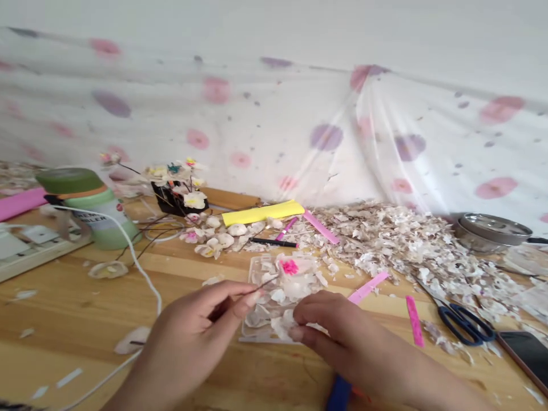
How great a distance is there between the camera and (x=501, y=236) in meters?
0.401

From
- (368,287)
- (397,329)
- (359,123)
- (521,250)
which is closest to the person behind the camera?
(397,329)

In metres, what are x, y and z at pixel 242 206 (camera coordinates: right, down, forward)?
(-0.106, 0.004, 0.662)

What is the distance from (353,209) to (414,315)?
15.04 inches

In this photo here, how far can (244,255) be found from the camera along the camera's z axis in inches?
18.15

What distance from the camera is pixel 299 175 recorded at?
1.918ft

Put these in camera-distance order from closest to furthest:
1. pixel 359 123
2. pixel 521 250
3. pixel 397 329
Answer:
1. pixel 397 329
2. pixel 359 123
3. pixel 521 250

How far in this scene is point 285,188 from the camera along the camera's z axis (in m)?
0.633

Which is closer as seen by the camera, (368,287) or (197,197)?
(368,287)

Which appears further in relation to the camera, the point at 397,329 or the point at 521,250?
the point at 521,250

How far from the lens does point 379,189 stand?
528 millimetres

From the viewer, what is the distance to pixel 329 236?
0.498 meters

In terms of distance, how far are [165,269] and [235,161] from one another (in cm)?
43.7

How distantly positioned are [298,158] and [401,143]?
11.19 inches

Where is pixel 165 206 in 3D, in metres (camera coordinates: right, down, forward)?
(-0.323, 0.005, 0.612)

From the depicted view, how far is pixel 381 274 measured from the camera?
1.299ft

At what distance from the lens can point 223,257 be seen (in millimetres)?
458

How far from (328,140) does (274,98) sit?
19.1cm

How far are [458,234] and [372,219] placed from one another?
11.78 inches

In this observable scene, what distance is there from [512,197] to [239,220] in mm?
833

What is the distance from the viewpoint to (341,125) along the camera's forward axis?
44.9cm

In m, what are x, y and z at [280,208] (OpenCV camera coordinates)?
(0.026, 0.011, 0.602)

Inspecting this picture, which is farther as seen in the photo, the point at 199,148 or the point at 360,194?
the point at 199,148
